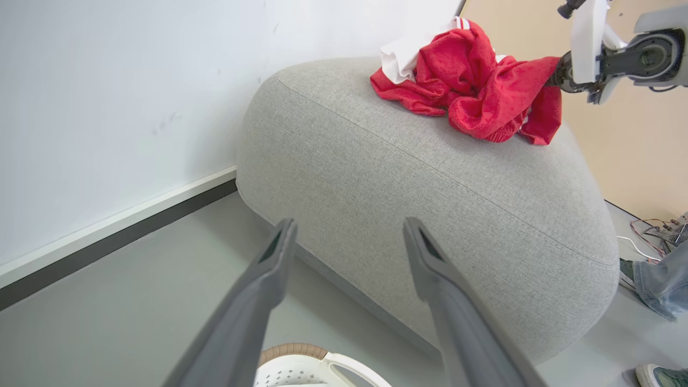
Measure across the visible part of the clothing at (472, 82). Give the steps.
Real span ≈ 10.0 cm
Edge pixels: (454, 127), (489, 42)
Apparent span = √((489 - 454)² + (127 - 42)²) = 92 px
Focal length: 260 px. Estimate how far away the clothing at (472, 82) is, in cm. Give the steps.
Depth = focal length × real span / apparent span = 260 × 10.0 / 92 = 28.3 cm
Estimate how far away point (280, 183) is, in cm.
39.2
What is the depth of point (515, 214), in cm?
27.8
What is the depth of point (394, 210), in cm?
31.3
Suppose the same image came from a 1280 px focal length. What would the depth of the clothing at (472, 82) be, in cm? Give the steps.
Depth = focal length × real span / apparent span = 1280 × 10.0 / 92 = 139.1 cm
